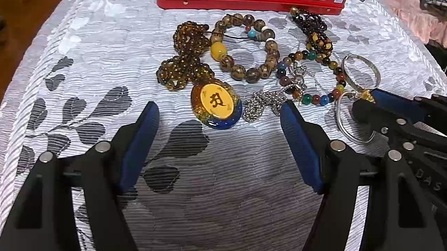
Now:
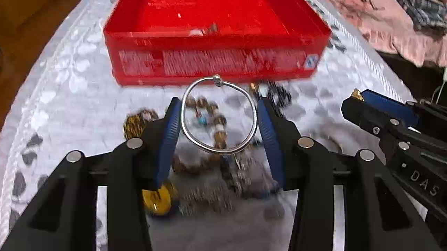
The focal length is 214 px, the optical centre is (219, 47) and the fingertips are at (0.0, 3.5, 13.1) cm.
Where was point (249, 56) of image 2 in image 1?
out of view
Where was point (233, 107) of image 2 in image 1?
[277, 27]
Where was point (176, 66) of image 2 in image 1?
out of view
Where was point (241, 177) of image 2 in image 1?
[299, 81]
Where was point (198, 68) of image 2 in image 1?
out of view
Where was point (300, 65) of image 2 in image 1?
out of view
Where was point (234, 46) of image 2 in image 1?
out of view
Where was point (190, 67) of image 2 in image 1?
out of view
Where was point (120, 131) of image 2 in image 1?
[167, 44]
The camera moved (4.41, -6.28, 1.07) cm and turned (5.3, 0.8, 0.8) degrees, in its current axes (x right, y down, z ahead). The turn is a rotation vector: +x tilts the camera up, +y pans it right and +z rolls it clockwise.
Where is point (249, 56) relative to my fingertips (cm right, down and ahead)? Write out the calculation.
In image 1: out of view, so can't triangulate
Estimated depth ≈ 21.3 cm
Right of the camera = (x - centre x) · depth / focal length = (249 - 219) · 21.3 / 214 = 3.0 cm
Down from the camera = (y - centre y) · depth / focal length = (56 - 47) · 21.3 / 214 = 0.9 cm
Offset = (right, down, depth) - fingertips = (3.0, 0.9, 21.3) - (0.0, 3.5, 13.1) = (3.0, -2.6, 8.2) cm
Between the fingers? no
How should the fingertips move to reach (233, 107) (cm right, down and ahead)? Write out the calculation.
In image 1: (277, 27)
Lens distortion: small
With the camera's turn undone = (277, 27) rotated by (-5.3, -0.8, -0.8) degrees = (273, 46)
Shift in y = 46 - 107 = -61 px
Pixels from centre = 46 - 47 = -1 px
Depth = (focal length · move down - pixels from centre · move ahead) / shift = (214 · (-6.28) - (-1) · 1.07) / (-61) = (-1343.92 - (-1.07)) / (-61) = -1342.85 / (-61) = 22.0 cm
Right of the camera = (x - centre x) · depth / focal length = (233 - 219) · 22.0 / 214 = 1.4 cm
Down from the camera = (y - centre y) · depth / focal length = (107 - 47) · 22.0 / 214 = 6.2 cm
Offset = (right, down, depth) - fingertips = (1.4, 6.2, 22.0) - (0.0, 3.5, 13.1) = (1.4, 2.7, 8.9) cm
Between the fingers? no
